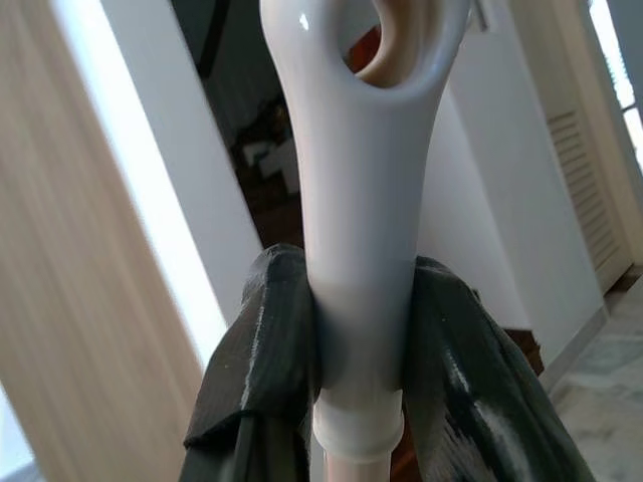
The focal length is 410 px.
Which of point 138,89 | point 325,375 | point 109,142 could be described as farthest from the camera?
point 109,142

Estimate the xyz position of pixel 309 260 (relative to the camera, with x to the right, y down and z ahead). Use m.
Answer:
(-0.003, 0.004, 0.074)

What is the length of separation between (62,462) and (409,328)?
125.1 cm

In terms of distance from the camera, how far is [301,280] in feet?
0.240

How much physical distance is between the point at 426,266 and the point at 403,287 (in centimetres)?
1.1

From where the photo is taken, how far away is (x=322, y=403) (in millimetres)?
89

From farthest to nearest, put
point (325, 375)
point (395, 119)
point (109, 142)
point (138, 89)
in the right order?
point (109, 142)
point (138, 89)
point (325, 375)
point (395, 119)

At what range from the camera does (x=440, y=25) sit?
63 mm

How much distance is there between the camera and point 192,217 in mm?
857

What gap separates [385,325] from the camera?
75 millimetres

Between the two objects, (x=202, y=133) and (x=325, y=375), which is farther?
(x=202, y=133)

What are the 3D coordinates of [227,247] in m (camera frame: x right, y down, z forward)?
(-0.210, 0.021, 0.886)

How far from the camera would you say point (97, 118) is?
3.679 ft

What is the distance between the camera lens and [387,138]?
0.200ft

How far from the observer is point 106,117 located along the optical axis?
3.293ft

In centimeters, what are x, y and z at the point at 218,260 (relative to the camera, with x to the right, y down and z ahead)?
(-22.6, 4.9, 87.2)

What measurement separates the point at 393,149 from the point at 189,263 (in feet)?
2.926

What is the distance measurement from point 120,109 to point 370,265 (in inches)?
40.03

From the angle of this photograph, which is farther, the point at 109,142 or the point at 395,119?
the point at 109,142

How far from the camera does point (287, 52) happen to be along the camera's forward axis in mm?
58

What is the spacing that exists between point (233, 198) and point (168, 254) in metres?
0.239

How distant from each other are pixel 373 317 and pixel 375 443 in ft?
0.117

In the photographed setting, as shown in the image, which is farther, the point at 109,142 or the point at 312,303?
the point at 109,142
